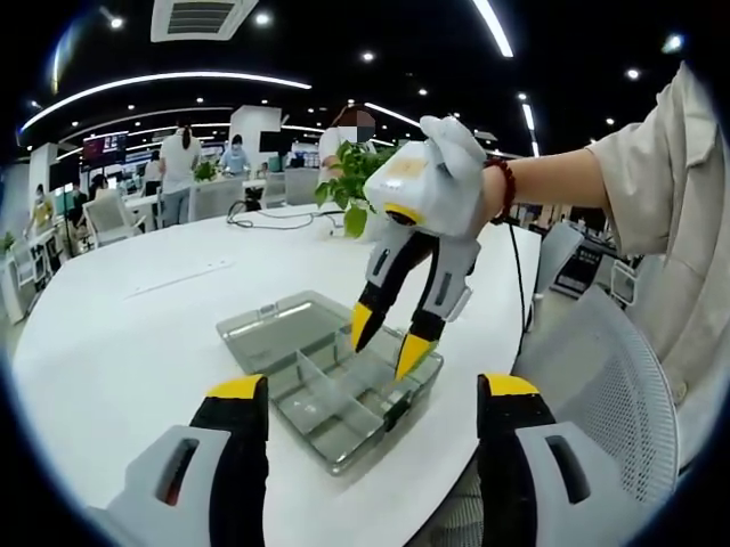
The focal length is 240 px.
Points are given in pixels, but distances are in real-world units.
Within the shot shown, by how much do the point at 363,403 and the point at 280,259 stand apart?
42.1 cm

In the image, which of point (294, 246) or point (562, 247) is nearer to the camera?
point (294, 246)

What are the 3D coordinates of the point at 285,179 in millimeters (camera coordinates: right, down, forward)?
(-838, -912, 2140)

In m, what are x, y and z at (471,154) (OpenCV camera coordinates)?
(0.058, -0.068, 0.118)

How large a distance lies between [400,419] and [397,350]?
0.084 metres

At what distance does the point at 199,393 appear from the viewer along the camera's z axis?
0.617 ft

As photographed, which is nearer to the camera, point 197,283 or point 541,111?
point 197,283

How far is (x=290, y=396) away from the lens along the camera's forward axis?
0.713 ft

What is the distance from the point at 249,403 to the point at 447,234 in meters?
0.151

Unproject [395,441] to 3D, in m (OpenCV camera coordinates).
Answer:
(0.023, 0.158, 0.183)

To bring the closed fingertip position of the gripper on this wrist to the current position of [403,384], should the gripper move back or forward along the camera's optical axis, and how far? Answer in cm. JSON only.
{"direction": "forward", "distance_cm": 8.5}

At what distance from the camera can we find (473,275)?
0.573 meters

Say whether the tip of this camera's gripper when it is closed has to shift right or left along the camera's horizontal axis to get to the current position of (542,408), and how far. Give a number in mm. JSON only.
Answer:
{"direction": "right", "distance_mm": 63}

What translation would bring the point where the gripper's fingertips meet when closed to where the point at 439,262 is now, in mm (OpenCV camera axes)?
(49, -66, 63)

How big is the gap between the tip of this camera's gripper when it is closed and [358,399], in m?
0.135

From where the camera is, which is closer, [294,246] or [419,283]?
[419,283]

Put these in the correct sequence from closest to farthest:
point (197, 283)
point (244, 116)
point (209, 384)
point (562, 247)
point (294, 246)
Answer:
point (209, 384) → point (197, 283) → point (294, 246) → point (562, 247) → point (244, 116)

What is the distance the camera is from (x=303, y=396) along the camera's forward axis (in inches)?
8.72

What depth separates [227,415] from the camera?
6.9 centimetres

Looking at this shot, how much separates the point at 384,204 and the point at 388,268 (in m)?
0.071

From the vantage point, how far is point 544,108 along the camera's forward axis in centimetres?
282.2

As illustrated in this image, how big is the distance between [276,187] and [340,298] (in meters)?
2.527

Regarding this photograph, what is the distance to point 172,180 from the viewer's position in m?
1.485

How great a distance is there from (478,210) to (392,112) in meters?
5.846

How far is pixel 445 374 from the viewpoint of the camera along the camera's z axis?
0.885ft

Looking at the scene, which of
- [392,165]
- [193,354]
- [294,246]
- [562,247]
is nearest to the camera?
[392,165]

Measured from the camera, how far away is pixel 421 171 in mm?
131
